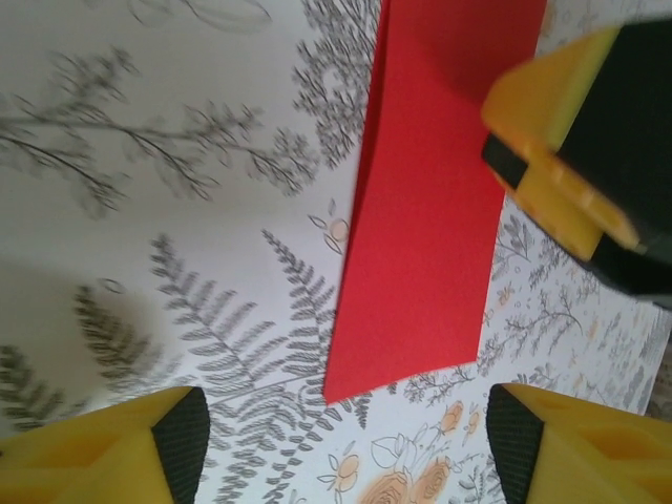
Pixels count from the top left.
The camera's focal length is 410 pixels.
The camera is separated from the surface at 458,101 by 16 centimeters.
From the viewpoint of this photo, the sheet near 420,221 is 16 centimeters away.
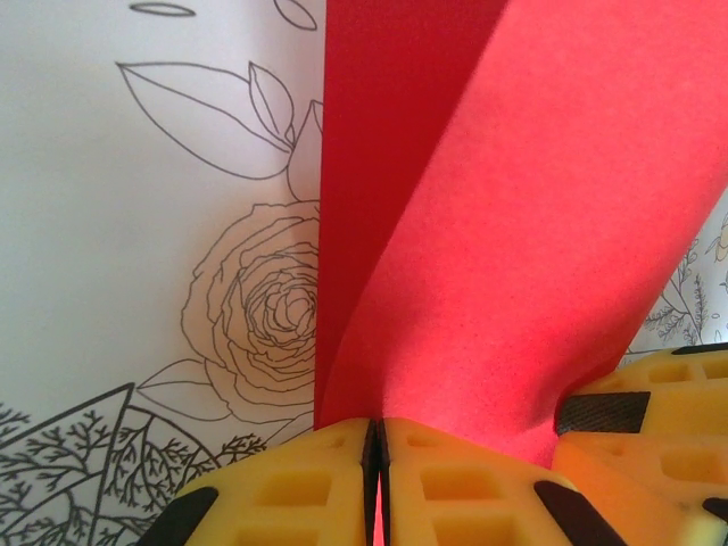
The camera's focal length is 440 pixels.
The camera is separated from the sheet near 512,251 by 9 centimeters.
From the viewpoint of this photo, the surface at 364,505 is 7 centimeters away.
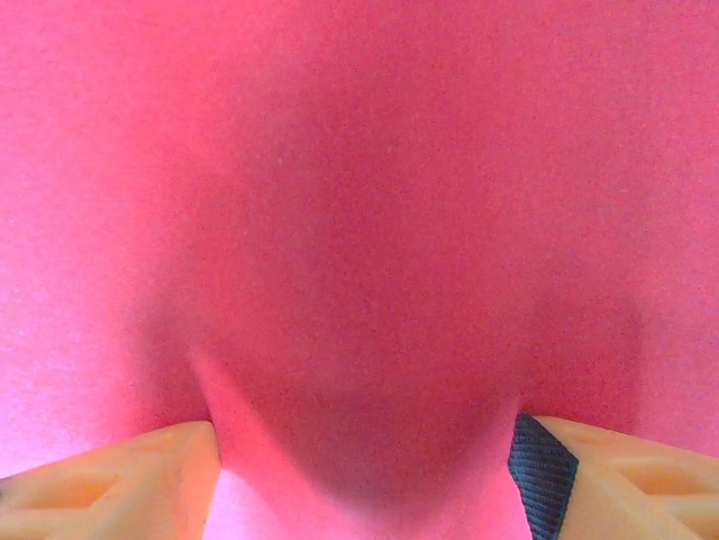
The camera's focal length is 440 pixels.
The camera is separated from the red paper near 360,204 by 8 centimeters.
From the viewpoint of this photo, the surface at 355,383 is 9 centimeters away.
